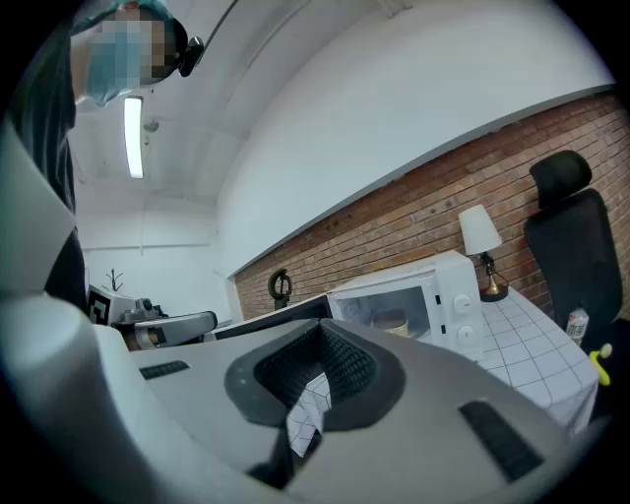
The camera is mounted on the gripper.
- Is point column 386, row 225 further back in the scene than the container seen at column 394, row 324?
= yep
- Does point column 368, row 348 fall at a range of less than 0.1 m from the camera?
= yep
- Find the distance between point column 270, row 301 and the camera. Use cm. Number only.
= 177.2
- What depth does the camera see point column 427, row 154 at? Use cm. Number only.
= 51.7
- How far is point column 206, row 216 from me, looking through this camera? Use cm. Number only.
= 279.8
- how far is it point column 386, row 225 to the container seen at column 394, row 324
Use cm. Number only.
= 55.6
